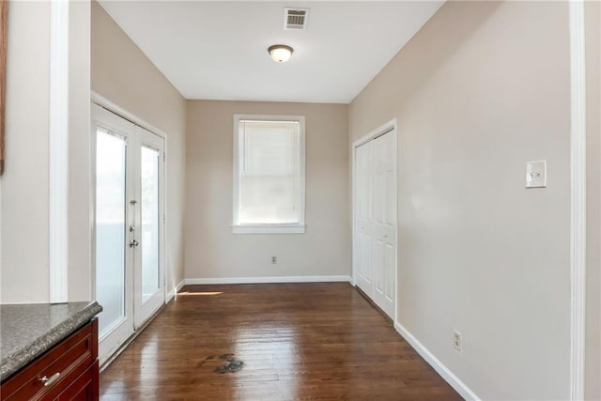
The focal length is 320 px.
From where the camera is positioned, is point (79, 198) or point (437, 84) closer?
point (79, 198)

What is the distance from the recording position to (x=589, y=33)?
4.05 feet

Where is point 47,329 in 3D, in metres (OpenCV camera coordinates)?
(-0.75, 0.38, 0.95)

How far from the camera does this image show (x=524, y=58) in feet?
5.21

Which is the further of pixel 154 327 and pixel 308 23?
pixel 154 327

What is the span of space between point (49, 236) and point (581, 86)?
6.88 feet

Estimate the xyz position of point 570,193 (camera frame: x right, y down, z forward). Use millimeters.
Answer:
(1115, -27, 1325)

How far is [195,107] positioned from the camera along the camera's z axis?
4.69 meters

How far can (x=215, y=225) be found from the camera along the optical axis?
473 centimetres

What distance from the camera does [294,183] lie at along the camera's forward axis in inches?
192

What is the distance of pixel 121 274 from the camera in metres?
2.81

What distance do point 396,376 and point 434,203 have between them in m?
1.29

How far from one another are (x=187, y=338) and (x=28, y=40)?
2.54m

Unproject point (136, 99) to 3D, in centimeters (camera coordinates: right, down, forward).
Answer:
(-152, -94, 297)

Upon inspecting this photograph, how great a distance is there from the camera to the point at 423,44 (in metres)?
2.58

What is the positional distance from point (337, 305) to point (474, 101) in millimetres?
2700

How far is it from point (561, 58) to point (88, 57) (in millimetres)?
2007

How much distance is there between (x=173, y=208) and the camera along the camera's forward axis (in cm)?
411

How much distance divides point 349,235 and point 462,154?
2.92 meters

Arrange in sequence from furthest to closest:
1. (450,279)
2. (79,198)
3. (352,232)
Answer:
1. (352,232)
2. (450,279)
3. (79,198)

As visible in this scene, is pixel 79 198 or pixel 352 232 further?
pixel 352 232

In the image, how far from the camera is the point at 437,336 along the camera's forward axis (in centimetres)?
239

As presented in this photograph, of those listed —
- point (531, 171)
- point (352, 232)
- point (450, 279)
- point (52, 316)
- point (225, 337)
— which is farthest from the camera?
point (352, 232)
